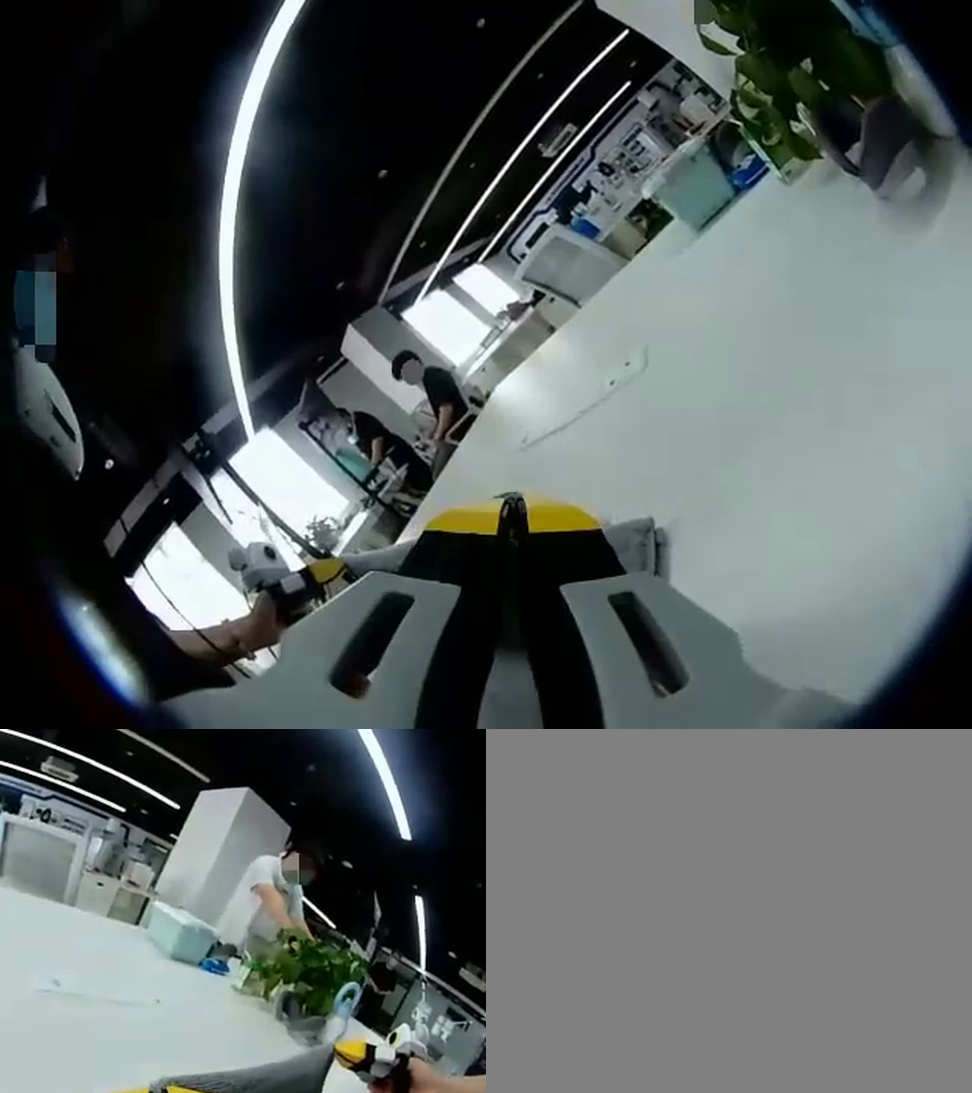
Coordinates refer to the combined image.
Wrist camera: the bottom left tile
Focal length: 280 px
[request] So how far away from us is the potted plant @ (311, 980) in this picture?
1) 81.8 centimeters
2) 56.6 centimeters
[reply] 1) 81.8 centimeters
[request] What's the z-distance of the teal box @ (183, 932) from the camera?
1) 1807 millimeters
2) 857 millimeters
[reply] 2) 857 millimeters
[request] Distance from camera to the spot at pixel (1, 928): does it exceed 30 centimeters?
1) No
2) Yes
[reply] 2) Yes
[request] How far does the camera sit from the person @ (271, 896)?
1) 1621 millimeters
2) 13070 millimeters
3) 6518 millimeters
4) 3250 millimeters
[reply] 1) 1621 millimeters
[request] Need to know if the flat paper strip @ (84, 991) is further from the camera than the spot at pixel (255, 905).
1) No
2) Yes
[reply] 1) No
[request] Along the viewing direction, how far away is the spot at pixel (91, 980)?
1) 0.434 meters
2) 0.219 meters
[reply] 1) 0.434 meters
